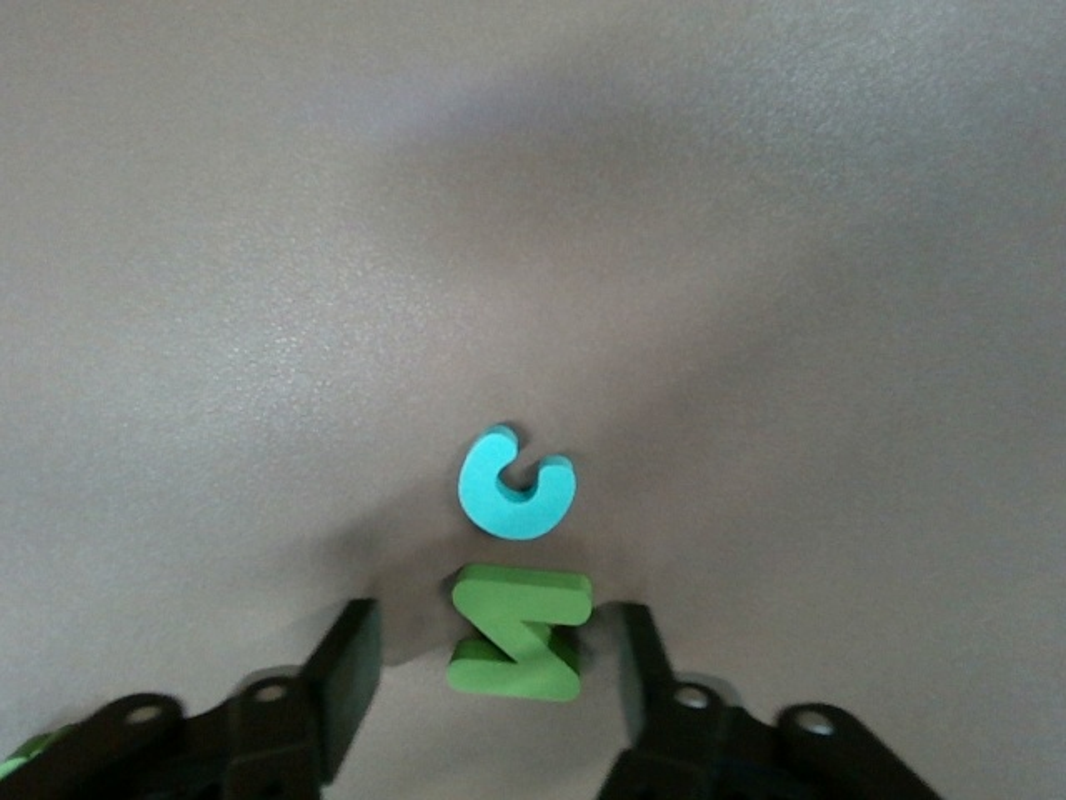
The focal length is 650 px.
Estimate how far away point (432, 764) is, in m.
0.167
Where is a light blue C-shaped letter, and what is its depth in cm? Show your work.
Position in the image: (512, 515)
Opposite edges: (465, 462), (564, 514)
Span in the image = sqrt((564 - 465)^2 + (514 - 462)^2) = 112 px
Physical span: about 2.4 cm
Depth = focal length * physical span / span in the image = 650 * 2.4 / 112 = 13.9 cm
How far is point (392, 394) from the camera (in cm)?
14.6
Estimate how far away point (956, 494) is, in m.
0.151
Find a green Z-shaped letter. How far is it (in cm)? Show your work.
Position in the image: (512, 604)
Opposite edges: (513, 695), (525, 569)
Span in the image = sqrt((525 - 513)^2 + (695 - 569)^2) = 127 px
Physical span: about 3.1 cm
Depth = focal length * physical span / span in the image = 650 * 3.1 / 127 = 15.9 cm
